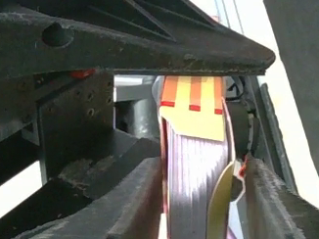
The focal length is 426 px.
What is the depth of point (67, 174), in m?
0.188
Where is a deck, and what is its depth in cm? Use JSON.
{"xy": [194, 206], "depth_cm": 13.0}
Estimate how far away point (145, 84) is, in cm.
41.2
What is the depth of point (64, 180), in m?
0.184
